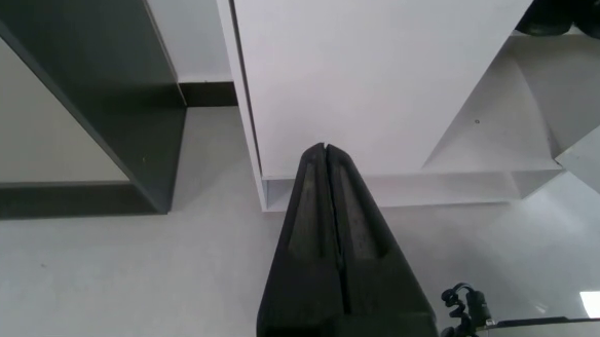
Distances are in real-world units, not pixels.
est. distance the spot at pixel [252, 76] to the spot at pixel [222, 170]: 33.9 centimeters
deeper object, the spot at pixel [103, 69] vs the spot at pixel [252, 76]: The spot at pixel [103, 69]
closer: the spot at pixel [105, 118] or the spot at pixel [418, 26]: The spot at pixel [418, 26]
depth at the spot at pixel [222, 170]: 62.3 centimeters
the spot at pixel [209, 183] camera range: 60.9 centimeters
the spot at pixel [175, 86] camera range: 62.6 centimeters
